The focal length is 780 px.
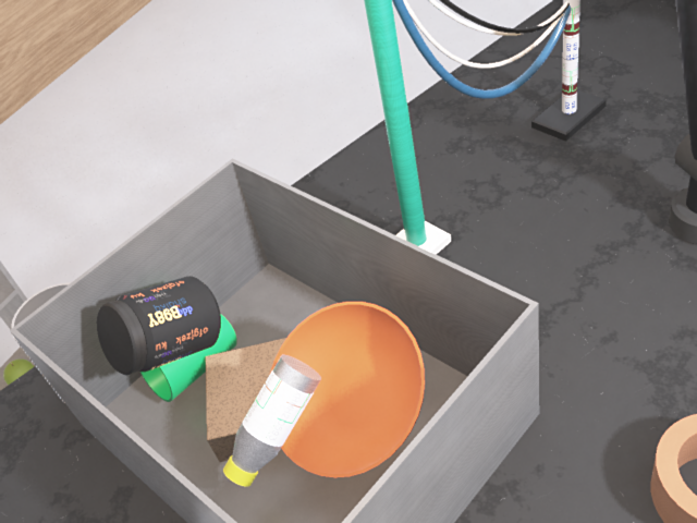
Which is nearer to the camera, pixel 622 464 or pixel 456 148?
pixel 622 464

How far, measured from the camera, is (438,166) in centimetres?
107.5

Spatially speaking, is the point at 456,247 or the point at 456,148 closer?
the point at 456,247

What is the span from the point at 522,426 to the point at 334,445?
183mm

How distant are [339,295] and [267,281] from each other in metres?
0.111

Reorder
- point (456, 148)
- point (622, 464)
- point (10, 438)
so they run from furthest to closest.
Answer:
point (456, 148)
point (10, 438)
point (622, 464)

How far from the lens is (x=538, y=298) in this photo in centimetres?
88.2

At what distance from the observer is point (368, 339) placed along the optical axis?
0.767 meters

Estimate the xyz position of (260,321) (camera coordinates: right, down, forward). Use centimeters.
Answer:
(-10.5, 7.2, 92.8)

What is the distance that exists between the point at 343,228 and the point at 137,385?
311 mm

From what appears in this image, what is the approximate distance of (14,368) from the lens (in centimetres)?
204.7

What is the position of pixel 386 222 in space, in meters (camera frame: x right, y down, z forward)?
(0.049, -0.051, 1.014)

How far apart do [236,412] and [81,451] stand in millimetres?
196

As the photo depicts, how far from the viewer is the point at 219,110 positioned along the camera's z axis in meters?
2.898

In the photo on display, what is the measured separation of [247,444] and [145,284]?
0.800ft

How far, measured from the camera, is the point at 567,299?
0.873 metres

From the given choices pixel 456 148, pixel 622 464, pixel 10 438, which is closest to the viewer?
pixel 622 464

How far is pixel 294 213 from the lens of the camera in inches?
33.59

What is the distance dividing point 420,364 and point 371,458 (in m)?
0.098

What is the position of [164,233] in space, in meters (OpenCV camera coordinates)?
(-0.200, -0.030, 0.845)

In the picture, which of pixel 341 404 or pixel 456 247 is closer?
pixel 341 404

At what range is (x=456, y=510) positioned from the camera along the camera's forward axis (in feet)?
2.322

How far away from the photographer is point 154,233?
0.834 m
